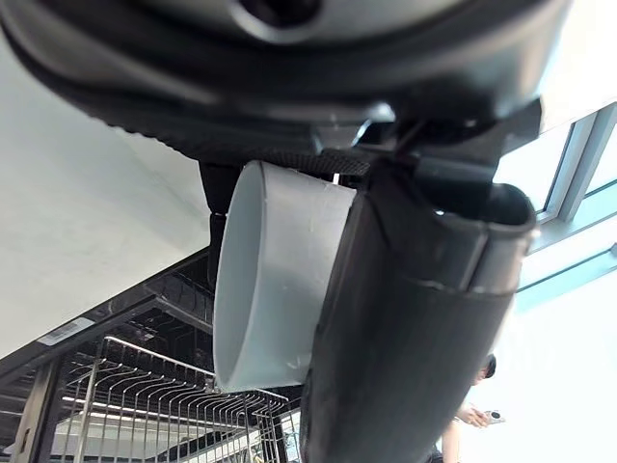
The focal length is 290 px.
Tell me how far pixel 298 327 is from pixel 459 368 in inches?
2.00

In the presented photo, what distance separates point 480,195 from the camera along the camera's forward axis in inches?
2.26

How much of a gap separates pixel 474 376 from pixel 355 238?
36mm

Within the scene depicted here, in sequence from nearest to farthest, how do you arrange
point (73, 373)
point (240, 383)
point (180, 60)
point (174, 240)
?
point (180, 60)
point (240, 383)
point (174, 240)
point (73, 373)

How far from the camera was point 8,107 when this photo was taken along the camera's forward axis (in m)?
0.13

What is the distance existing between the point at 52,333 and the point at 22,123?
222 mm

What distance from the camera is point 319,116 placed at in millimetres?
48

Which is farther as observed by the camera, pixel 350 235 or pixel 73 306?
pixel 73 306

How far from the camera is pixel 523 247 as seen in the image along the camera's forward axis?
47mm

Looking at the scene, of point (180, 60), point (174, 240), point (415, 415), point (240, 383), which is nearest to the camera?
point (180, 60)

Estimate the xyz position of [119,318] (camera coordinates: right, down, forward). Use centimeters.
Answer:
(-19.7, 7.6, 28.6)

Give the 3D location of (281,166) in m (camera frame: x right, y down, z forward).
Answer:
(-0.014, -0.028, 0.108)

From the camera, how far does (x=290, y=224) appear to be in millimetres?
89

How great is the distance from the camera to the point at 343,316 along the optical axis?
0.06m

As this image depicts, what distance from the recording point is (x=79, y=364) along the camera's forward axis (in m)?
0.31

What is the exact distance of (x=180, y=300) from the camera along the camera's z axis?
29.0 centimetres

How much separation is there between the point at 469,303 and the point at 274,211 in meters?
0.06

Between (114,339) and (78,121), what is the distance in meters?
0.25

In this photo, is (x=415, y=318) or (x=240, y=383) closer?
(x=415, y=318)

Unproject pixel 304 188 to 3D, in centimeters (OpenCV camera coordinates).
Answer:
(-0.5, -1.8, 9.7)

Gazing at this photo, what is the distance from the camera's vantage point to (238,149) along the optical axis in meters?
0.10

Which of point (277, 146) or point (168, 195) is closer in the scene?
point (277, 146)

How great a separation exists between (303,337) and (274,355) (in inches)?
0.43
